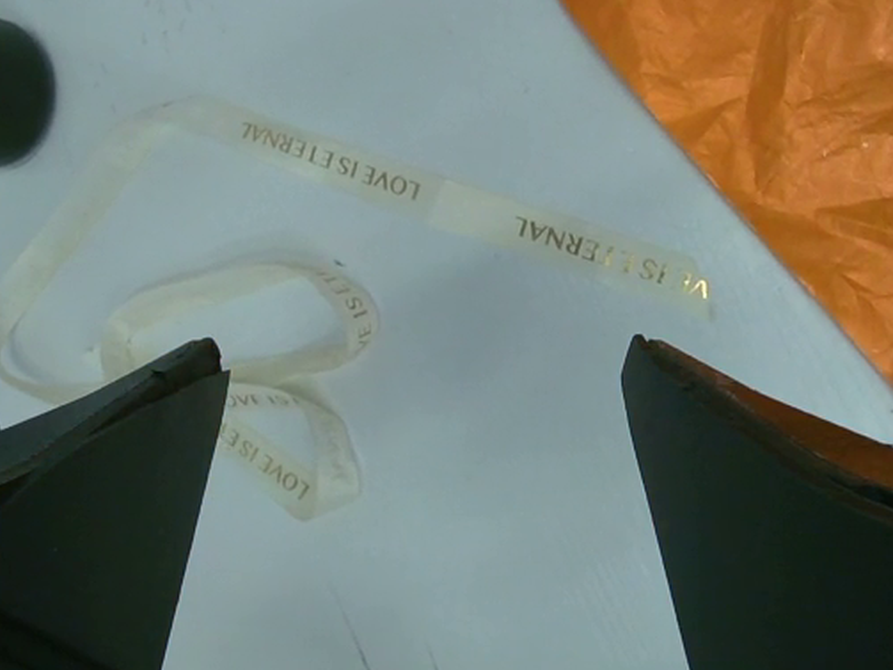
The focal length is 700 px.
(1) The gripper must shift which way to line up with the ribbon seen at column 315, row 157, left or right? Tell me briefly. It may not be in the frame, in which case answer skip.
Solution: Confirmed: left.
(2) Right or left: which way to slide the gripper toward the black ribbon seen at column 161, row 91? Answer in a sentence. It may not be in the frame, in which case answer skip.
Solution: skip
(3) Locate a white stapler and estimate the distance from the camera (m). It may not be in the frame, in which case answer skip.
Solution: skip
